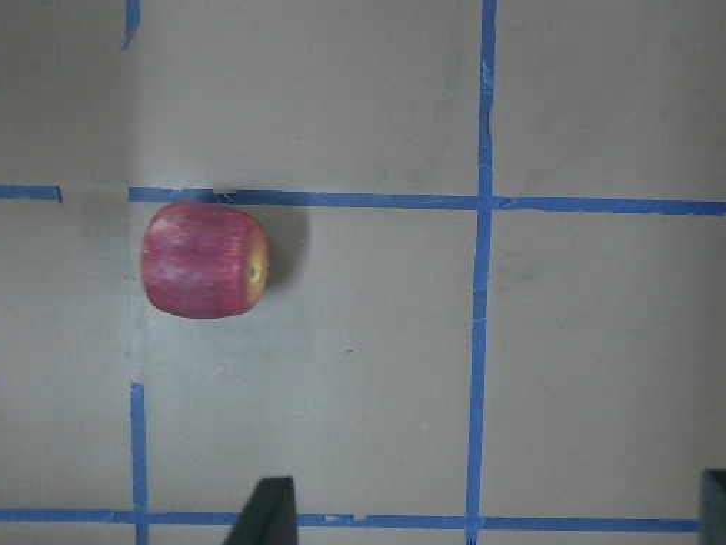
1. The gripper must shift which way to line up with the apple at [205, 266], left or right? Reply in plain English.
Left.
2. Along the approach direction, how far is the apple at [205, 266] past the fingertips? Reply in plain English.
That'd be 248 millimeters.
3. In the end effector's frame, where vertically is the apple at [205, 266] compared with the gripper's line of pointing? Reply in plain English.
You need 20 millimeters up.
